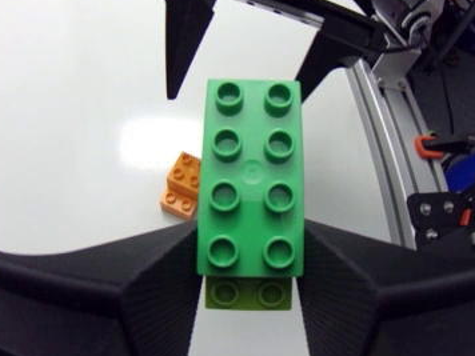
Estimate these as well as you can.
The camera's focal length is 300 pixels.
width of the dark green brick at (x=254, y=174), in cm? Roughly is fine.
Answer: around 3 cm
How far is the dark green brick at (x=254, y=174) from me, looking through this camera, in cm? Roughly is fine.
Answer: around 9 cm
